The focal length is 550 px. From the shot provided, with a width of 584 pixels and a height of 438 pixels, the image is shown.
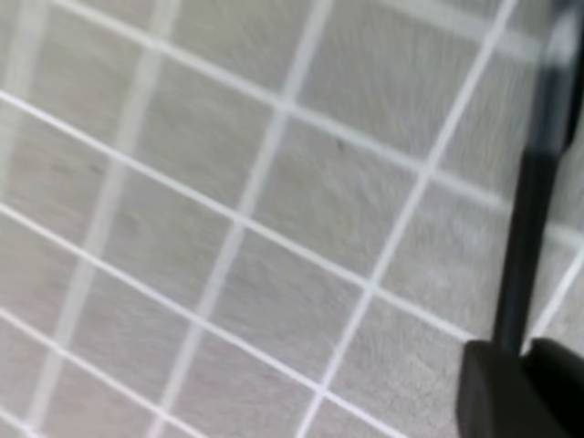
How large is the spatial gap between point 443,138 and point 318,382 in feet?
0.30

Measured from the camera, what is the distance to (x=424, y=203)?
17.5 centimetres

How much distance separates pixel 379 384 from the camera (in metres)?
0.19

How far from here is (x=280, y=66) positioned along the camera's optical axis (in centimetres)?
17.9

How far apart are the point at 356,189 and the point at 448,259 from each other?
3.7cm

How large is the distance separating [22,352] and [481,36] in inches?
7.57

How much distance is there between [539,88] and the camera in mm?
165

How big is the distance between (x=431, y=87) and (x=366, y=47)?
0.92 inches

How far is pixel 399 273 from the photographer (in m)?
0.18

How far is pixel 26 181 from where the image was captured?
201mm

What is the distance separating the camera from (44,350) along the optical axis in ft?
0.68

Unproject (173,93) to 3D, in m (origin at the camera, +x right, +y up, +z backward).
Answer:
(-0.036, 0.048, -0.186)

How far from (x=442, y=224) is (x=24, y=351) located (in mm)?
158

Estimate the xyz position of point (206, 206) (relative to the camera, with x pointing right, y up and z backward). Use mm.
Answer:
(-26, 10, -189)

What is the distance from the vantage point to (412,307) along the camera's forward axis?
18.2 cm

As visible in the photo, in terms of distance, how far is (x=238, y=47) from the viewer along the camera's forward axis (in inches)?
7.14

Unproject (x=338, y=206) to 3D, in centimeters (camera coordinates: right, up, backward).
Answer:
(1.8, 0.9, -17.9)

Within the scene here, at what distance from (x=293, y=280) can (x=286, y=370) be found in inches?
1.30
